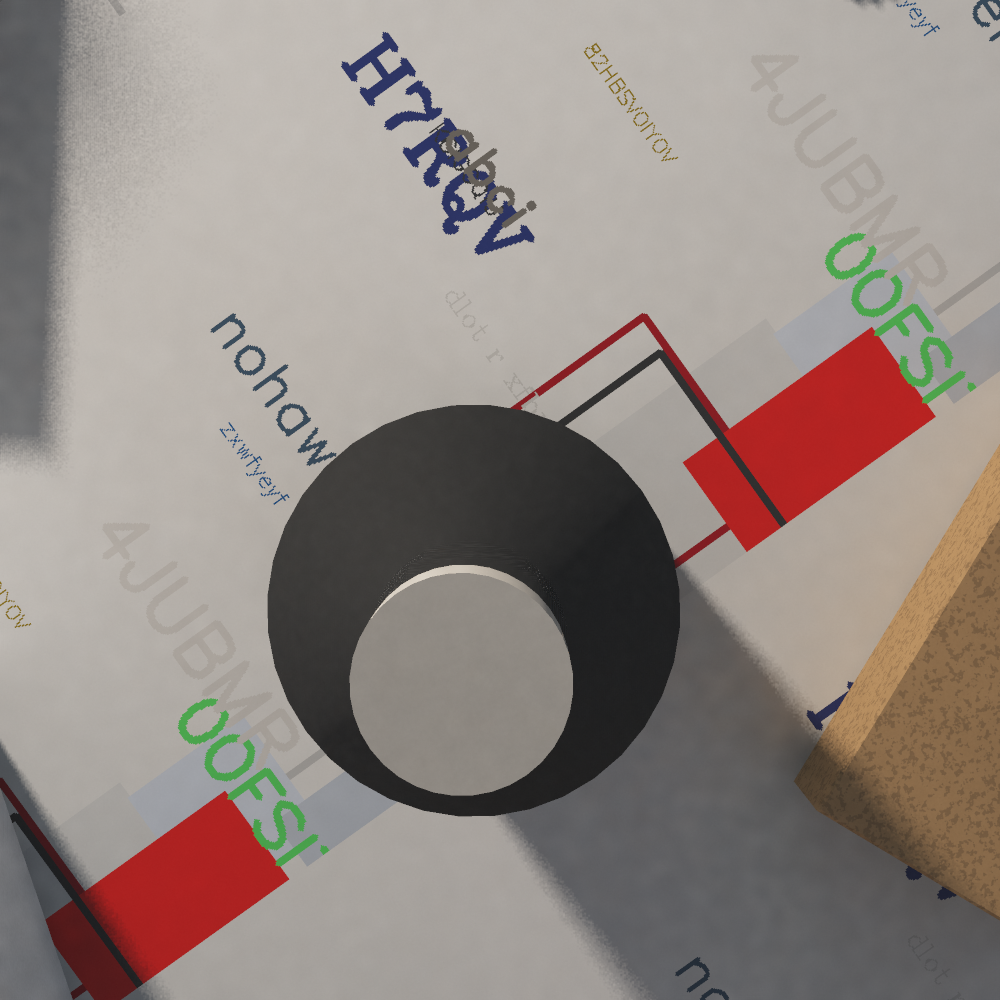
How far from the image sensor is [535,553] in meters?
0.376

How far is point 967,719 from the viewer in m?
0.564

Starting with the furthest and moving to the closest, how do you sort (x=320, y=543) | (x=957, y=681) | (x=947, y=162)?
(x=947, y=162) → (x=957, y=681) → (x=320, y=543)

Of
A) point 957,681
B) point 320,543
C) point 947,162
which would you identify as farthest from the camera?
point 947,162

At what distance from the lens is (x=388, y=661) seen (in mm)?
309

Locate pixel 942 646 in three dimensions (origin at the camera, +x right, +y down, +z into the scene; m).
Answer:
(0.108, 0.036, 0.564)

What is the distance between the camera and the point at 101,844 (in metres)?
0.613

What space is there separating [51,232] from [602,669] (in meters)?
0.274

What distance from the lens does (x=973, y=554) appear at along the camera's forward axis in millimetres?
563

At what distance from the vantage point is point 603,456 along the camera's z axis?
0.421m

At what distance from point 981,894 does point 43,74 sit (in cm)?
31.9

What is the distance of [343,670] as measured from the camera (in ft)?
1.275

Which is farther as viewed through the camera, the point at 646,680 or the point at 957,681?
the point at 957,681

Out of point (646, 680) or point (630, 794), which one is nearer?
point (646, 680)

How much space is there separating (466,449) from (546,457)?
0.047ft

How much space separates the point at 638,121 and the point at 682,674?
14.6 centimetres

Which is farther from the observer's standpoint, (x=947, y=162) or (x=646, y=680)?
(x=947, y=162)

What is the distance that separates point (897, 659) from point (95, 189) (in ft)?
0.790

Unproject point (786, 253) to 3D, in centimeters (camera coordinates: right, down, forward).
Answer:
(7.5, -6.5, 60.7)

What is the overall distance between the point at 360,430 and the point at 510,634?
0.305 metres

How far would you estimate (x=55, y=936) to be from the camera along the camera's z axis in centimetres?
61.4

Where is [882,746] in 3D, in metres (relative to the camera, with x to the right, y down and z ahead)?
(0.094, 0.060, 0.564)

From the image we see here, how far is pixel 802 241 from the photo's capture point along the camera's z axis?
60.7 cm
